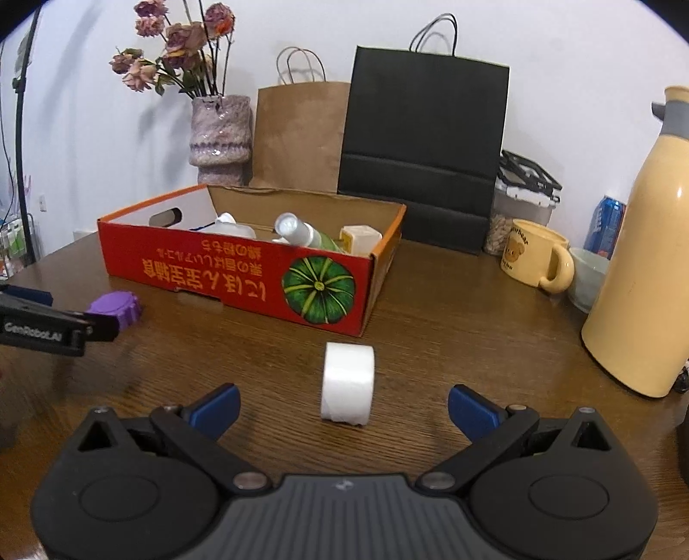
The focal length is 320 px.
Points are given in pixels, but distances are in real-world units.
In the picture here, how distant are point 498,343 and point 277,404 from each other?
0.207 metres

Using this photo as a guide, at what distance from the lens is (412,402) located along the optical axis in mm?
207

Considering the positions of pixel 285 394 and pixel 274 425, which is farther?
pixel 285 394

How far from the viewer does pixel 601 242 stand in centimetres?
46.2

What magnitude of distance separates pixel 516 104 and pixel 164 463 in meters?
0.679

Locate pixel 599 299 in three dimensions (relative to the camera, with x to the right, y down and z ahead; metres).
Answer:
(0.278, -0.013, 0.269)

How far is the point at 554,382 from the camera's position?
23.2 cm

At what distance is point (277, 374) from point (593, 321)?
32.7cm

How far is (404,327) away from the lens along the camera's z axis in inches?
11.35

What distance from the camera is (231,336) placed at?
248 mm

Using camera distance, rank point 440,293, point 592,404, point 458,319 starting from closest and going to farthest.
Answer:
1. point 592,404
2. point 458,319
3. point 440,293

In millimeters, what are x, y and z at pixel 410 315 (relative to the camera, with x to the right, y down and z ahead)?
(62, 4, 306)

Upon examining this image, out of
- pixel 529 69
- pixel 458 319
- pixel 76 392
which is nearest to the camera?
pixel 76 392

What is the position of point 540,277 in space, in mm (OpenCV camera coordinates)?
(280, -49, 399)

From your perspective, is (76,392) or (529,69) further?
(529,69)

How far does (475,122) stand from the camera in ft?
1.318

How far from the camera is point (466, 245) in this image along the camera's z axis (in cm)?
49.4

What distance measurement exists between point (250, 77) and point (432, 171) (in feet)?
1.541

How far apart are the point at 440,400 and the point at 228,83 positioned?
769mm

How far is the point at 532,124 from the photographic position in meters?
0.454

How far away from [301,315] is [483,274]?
285 millimetres

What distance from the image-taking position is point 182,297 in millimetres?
291
